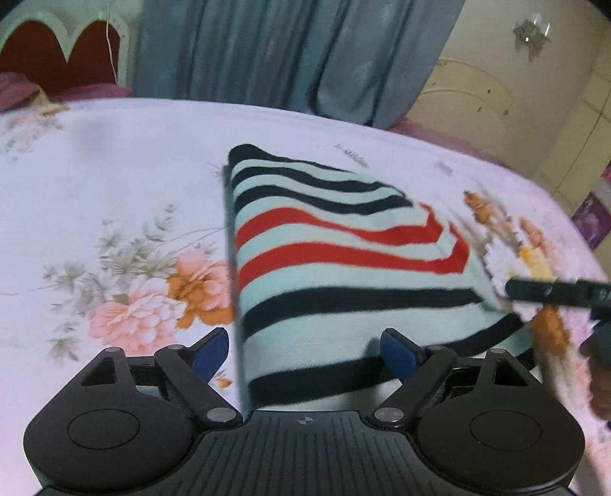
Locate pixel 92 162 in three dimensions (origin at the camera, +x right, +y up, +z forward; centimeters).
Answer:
(-24.8, 11.6, 24.2)

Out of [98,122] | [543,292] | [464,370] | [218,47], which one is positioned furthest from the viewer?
[218,47]

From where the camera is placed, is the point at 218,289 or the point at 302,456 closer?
the point at 302,456

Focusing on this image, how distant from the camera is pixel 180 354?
0.09 m

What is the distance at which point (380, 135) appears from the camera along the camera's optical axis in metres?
0.50

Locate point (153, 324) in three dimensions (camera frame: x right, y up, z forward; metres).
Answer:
(-0.104, -0.042, 0.167)

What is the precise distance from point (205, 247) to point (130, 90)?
5.010 feet

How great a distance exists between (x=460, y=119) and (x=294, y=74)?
1.19 meters

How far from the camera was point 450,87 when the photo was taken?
4.570 ft

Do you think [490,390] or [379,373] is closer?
[490,390]

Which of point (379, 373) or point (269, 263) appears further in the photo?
point (269, 263)

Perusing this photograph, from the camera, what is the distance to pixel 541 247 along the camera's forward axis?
42.9cm

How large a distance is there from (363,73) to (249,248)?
1.45m

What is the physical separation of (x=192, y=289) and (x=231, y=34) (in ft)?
4.69

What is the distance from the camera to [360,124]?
142.4 cm

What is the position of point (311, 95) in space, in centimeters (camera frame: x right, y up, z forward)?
(2.1, 89.3, 132.3)

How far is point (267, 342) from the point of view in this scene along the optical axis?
149mm

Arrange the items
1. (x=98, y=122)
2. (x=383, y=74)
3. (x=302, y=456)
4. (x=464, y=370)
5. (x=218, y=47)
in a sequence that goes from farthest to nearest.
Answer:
(x=383, y=74), (x=218, y=47), (x=98, y=122), (x=464, y=370), (x=302, y=456)

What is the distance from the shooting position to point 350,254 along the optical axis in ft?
0.64

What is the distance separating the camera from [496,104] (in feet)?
4.92

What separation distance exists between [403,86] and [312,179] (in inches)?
57.11

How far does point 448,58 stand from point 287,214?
5.952 ft

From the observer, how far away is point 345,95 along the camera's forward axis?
1.30m
